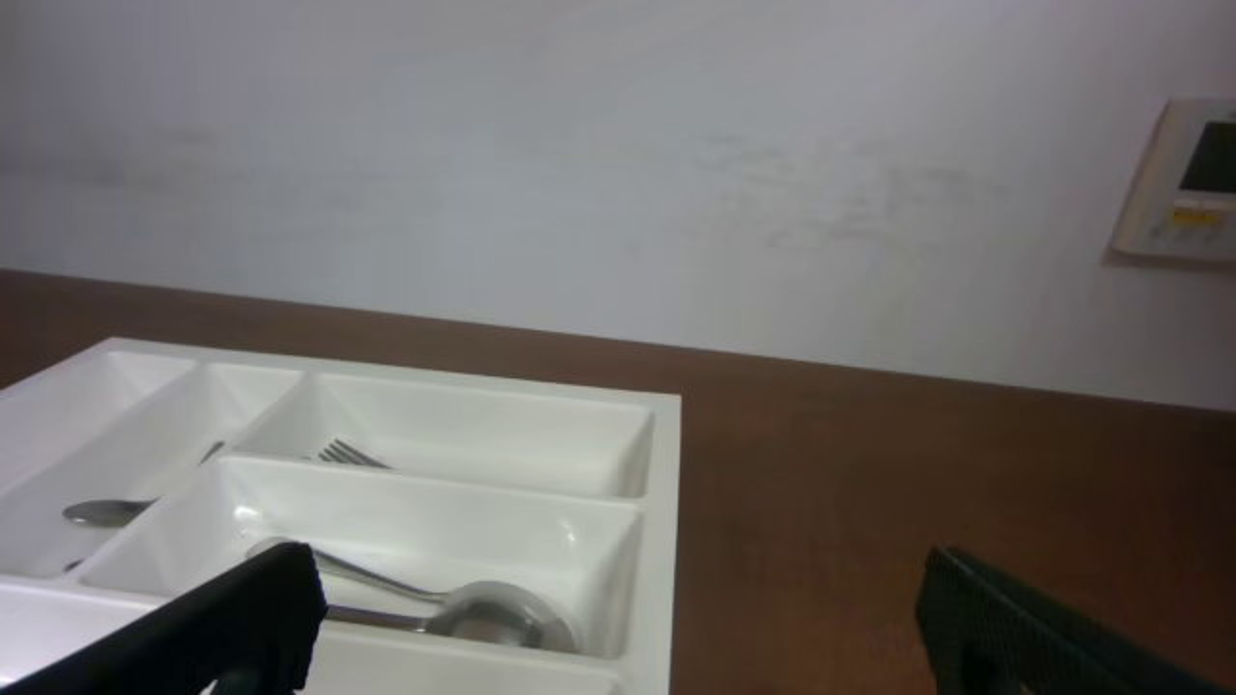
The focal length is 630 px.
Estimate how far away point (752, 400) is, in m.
0.55
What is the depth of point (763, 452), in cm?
47.3
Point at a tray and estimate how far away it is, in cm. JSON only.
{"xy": [522, 499], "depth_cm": 33.5}
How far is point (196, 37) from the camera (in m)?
0.59
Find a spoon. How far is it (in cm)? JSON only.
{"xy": [491, 611], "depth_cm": 31.0}
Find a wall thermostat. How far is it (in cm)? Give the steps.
Location: (1179, 221)
Opposite edges: (1174, 101), (1174, 255)
Size in the image = 255 - 101 = 154 px
Real size ~ 12.7 cm
Distance from the camera = focal length * real size / size in the image = 630 * 12.7 / 154 = 52.0 cm
